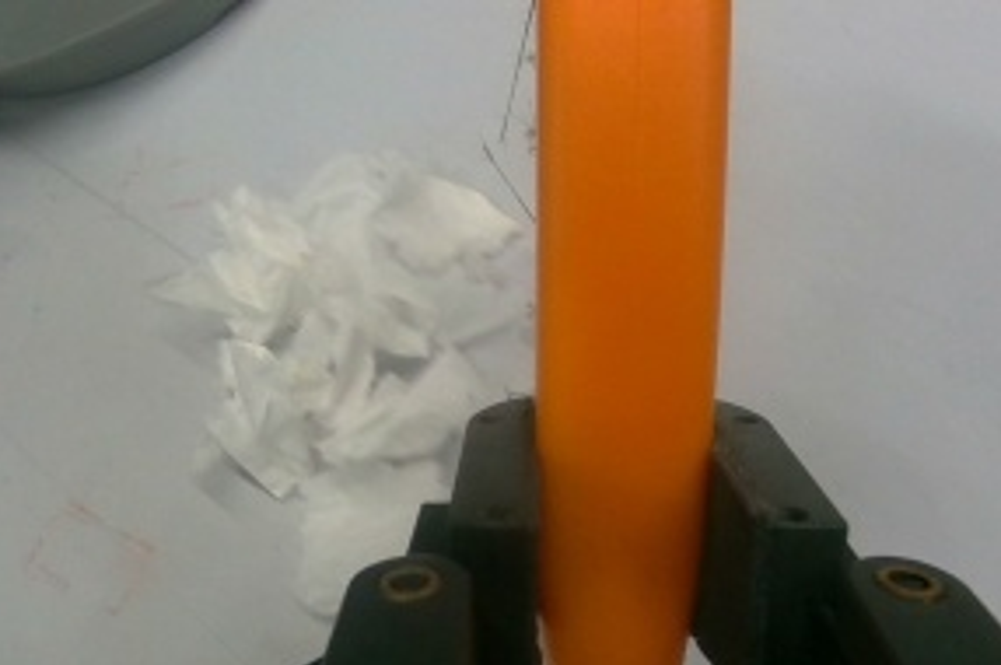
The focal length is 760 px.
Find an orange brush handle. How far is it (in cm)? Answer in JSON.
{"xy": [631, 54], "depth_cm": 8.2}
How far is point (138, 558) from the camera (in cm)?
24.8
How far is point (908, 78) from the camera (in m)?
0.255
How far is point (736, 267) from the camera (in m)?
0.242
